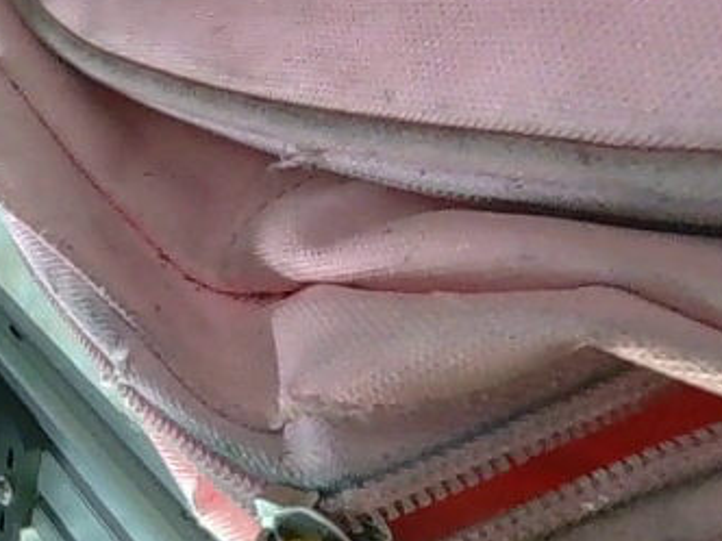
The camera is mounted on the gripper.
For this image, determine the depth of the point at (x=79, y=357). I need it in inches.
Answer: Seen from the camera, the point at (x=79, y=357) lies at a depth of 13.1 inches.
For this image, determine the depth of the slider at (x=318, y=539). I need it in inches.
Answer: Seen from the camera, the slider at (x=318, y=539) lies at a depth of 3.4 inches.
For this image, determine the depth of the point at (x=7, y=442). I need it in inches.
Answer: Seen from the camera, the point at (x=7, y=442) lies at a depth of 14.4 inches.
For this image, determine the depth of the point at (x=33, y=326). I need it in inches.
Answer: Seen from the camera, the point at (x=33, y=326) lies at a depth of 14.3 inches.
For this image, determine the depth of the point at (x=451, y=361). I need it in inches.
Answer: Seen from the camera, the point at (x=451, y=361) lies at a depth of 3.5 inches.
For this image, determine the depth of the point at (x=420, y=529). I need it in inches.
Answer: Seen from the camera, the point at (x=420, y=529) lies at a depth of 3.6 inches.
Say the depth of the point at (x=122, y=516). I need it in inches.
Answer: The camera sees the point at (x=122, y=516) at a depth of 12.5 inches.
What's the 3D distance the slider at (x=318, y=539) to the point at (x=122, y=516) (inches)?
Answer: The 3D distance between the slider at (x=318, y=539) and the point at (x=122, y=516) comes to 10.0 inches.
